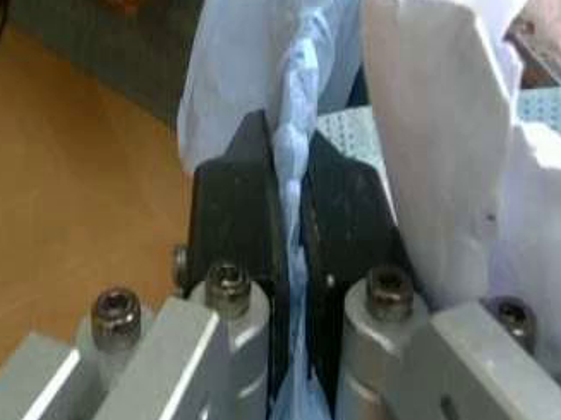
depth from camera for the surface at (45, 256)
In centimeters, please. 90.9
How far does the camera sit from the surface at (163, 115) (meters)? 1.150
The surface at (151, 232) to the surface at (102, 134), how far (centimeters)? 17.9
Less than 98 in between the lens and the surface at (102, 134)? Yes.
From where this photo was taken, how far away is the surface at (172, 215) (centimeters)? 108.3
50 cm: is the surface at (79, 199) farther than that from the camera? Yes.
